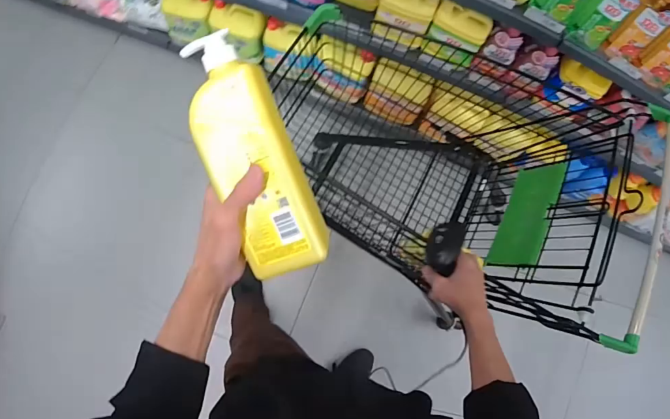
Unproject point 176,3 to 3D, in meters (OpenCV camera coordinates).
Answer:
(-0.588, -0.734, 1.322)

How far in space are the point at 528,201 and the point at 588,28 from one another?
437 millimetres

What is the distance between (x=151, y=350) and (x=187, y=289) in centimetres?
9.0

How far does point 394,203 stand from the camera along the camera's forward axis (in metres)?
1.119

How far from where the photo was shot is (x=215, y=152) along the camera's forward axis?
1.292 feet

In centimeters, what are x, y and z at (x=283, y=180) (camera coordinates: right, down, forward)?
(-5.0, -2.8, 40.5)

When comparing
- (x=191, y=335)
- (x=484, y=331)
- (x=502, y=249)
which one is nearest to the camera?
(x=191, y=335)

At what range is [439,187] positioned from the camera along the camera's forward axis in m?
1.163

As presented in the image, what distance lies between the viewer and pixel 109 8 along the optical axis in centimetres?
142.3

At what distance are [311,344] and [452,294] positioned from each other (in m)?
0.937

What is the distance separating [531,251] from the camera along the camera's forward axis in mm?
859

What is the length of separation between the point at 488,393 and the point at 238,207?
0.374 metres

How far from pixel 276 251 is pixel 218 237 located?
61mm

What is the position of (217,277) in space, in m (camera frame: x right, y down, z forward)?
(-0.119, 0.071, 0.413)

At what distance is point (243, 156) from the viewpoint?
0.394 metres

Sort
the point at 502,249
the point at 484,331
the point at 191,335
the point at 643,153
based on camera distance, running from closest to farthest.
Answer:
the point at 191,335, the point at 484,331, the point at 502,249, the point at 643,153

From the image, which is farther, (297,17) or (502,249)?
(297,17)

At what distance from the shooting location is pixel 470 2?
2.907 feet

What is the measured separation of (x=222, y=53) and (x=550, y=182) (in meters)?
0.799

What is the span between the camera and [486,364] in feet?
1.731

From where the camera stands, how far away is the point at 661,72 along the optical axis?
776 millimetres
